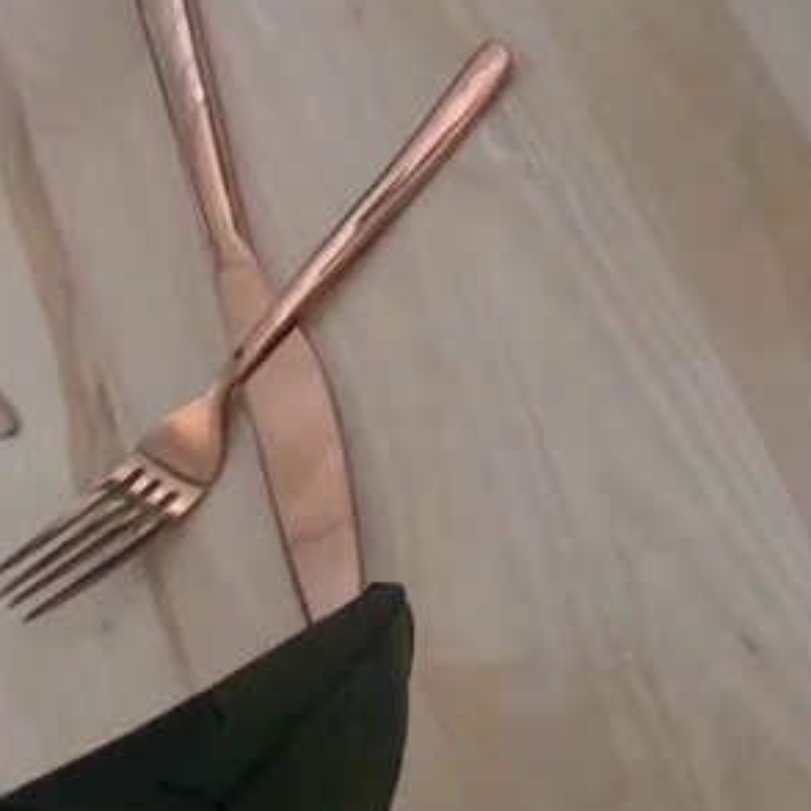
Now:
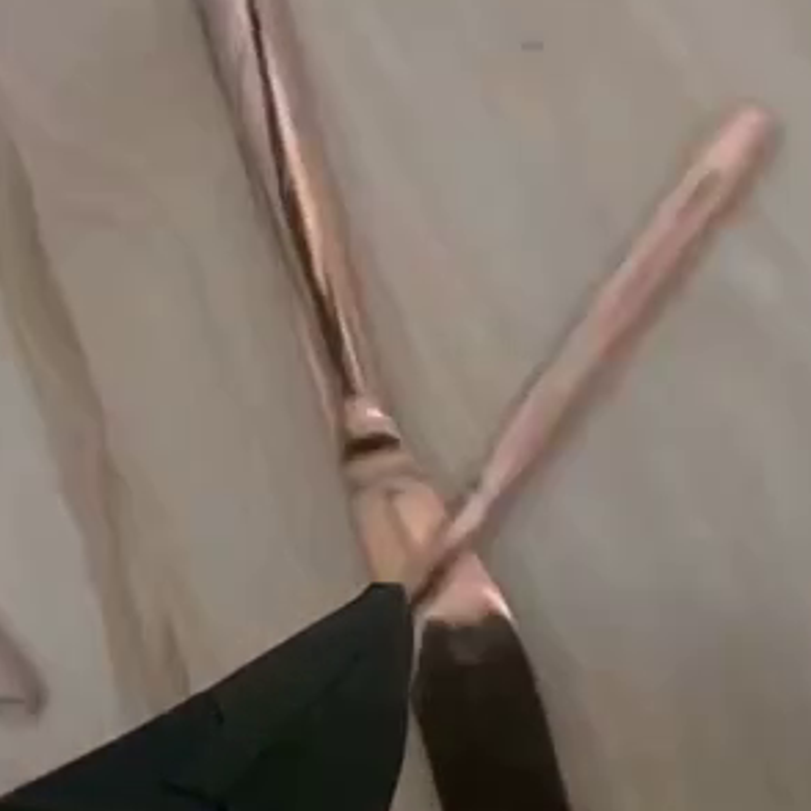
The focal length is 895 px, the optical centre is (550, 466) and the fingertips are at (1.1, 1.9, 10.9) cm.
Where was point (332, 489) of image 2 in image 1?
[208, 293]
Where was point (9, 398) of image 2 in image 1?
[7, 246]
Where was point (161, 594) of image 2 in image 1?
[98, 364]
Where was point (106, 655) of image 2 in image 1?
[61, 400]
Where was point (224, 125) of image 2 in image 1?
[152, 71]
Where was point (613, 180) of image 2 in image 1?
[407, 95]
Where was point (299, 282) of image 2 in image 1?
[192, 165]
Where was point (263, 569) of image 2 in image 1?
[165, 349]
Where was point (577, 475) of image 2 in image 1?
[373, 287]
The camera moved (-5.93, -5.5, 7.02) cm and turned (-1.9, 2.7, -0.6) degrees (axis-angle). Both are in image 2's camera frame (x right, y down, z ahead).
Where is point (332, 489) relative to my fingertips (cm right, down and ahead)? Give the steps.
In image 1: (208, 293)
Lens distortion: small
Corrected for the turn = (208, 293) rotated by (1.9, -2.7, 0.6) degrees = (158, 254)
Disparity in y = 254 - 489 = -235 px
Pixels from centre = 254 - 466 = -212 px
Depth = (focal length * move down - pixels from centre * move ahead) / disparity = (895 * (-5.5) - (-212) * 7.02) / (-235) = (-4922.5 - (-1488.24)) / (-235) = -3434.26 / (-235) = 14.6 cm
Right of the camera = (x - centre x) * depth / focal length = (332 - 550) * 14.6 / 895 = -3.6 cm
Down from the camera = (y - centre y) * depth / focal length = (489 - 466) * 14.6 / 895 = 0.4 cm
Offset = (right, down, depth) - fingertips = (-3.6, 0.4, 14.6) - (1.1, 1.9, 10.9) = (-4.7, -1.5, 3.7) cm
Between the fingers? no
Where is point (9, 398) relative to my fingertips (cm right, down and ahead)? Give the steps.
In image 1: (7, 246)
Lens distortion: small
Corrected for the turn = (7, 246) rotated by (1.9, -2.7, 0.6) degrees = (-55, 201)
Disparity in y = 201 - 398 = -197 px
Pixels from centre = 201 - 466 = -265 px
Depth = (focal length * move down - pixels from centre * move ahead) / disparity = (895 * (-5.5) - (-265) * 7.02) / (-197) = (-4922.5 - (-1860.3)) / (-197) = -3062.2 / (-197) = 15.5 cm
Right of the camera = (x - centre x) * depth / focal length = (9 - 550) * 15.5 / 895 = -9.4 cm
Down from the camera = (y - centre y) * depth / focal length = (398 - 466) * 15.5 / 895 = -1.2 cm
Offset = (right, down, depth) - fingertips = (-9.4, -1.2, 15.5) - (1.1, 1.9, 10.9) = (-10.5, -3.1, 4.6) cm
Between the fingers? no
